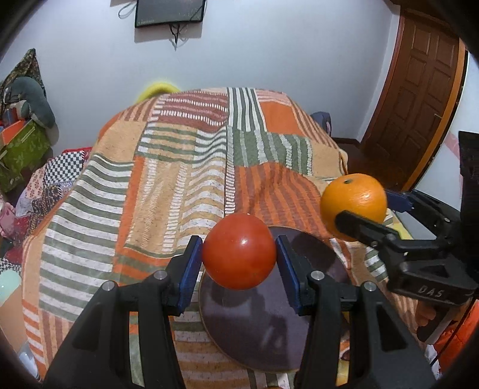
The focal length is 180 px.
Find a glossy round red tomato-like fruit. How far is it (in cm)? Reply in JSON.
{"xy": [238, 247], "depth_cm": 9.7}
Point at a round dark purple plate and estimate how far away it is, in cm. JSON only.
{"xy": [253, 324], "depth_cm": 16.2}
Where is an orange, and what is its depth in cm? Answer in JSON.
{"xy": [358, 193], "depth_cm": 12.4}
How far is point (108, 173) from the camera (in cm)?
26.7
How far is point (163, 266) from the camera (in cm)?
20.5
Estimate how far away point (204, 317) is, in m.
0.155
